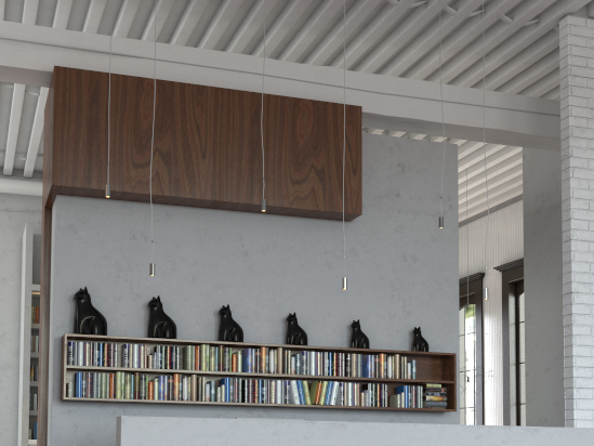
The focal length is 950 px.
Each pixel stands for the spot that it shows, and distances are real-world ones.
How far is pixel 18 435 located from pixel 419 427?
23.8 feet

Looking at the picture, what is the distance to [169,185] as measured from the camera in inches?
300

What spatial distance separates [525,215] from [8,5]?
5698mm

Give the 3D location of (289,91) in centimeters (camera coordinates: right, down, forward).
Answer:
(-5, -109, 836)

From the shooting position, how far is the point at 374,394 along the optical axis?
7.89 metres

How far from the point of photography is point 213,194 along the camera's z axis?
25.3 feet

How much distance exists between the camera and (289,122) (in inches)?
318

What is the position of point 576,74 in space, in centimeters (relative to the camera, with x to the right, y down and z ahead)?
(229, -118, 815)

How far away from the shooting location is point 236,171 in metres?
7.83

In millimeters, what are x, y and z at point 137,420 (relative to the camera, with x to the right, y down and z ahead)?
(-980, 1194, 5660)

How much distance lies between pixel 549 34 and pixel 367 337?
317 cm

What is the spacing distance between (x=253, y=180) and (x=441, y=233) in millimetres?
1870

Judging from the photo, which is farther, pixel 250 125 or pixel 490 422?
pixel 490 422

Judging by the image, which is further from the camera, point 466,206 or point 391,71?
point 466,206

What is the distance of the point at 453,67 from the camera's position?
9.38m

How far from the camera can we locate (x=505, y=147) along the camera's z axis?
468 inches

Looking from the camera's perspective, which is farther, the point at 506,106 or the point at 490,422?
the point at 490,422

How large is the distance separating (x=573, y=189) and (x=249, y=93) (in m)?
2.74

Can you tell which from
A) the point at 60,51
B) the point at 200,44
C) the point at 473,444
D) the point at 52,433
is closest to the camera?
the point at 473,444

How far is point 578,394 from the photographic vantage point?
7523mm

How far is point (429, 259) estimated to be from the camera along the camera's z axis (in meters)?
8.54

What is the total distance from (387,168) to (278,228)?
1.19 metres

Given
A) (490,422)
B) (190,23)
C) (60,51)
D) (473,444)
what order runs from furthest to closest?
(490,422) → (190,23) → (60,51) → (473,444)
